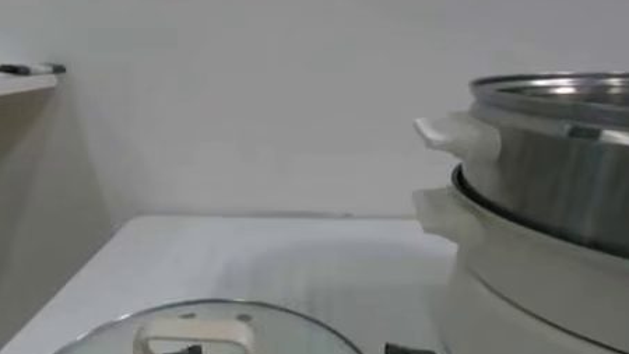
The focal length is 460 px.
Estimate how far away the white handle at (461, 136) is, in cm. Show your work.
Real size ≈ 4.7 cm
Edge pixels: (421, 136), (499, 136)
Apparent size = 499 - 421 = 78 px
Distance = focal length · real size / apparent size = 460 · 4.7 / 78 = 27.7 cm
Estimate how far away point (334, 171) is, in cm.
67.4
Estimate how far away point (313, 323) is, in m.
0.43
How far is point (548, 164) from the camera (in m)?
0.25
